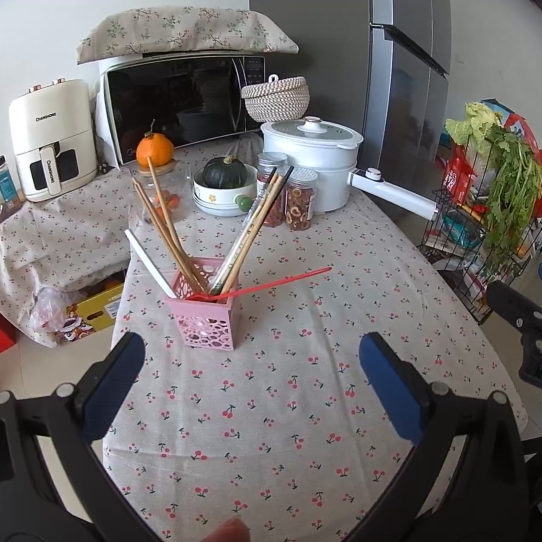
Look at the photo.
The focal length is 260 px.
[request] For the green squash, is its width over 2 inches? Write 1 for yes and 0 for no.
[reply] 1
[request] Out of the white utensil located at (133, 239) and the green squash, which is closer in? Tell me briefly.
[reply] Looks like the white utensil.
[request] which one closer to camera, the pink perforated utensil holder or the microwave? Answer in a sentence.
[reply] The pink perforated utensil holder is closer to the camera.
